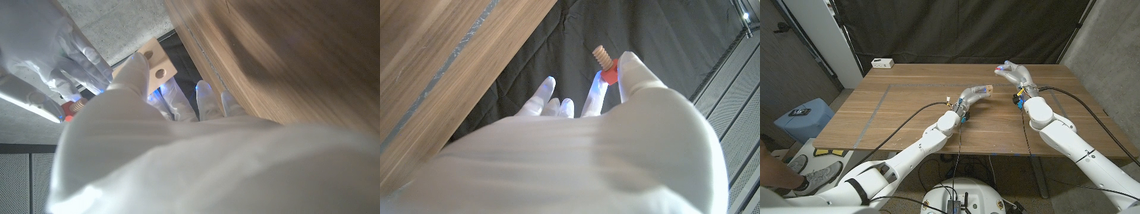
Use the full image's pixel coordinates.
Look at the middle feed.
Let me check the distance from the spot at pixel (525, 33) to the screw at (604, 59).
459 millimetres

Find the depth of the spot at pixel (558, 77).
560 millimetres

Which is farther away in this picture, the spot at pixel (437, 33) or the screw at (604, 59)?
the spot at pixel (437, 33)

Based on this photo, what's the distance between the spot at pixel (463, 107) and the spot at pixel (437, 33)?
290 millimetres

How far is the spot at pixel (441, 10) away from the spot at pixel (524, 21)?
253 millimetres

